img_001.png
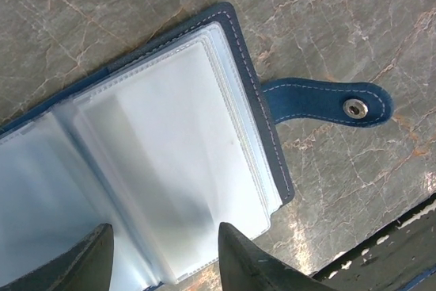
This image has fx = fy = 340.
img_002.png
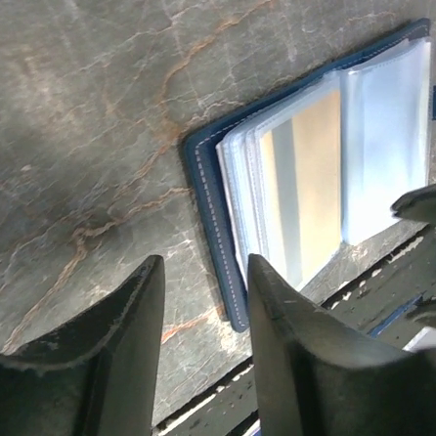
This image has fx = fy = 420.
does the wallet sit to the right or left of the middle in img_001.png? left
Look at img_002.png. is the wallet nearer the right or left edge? right
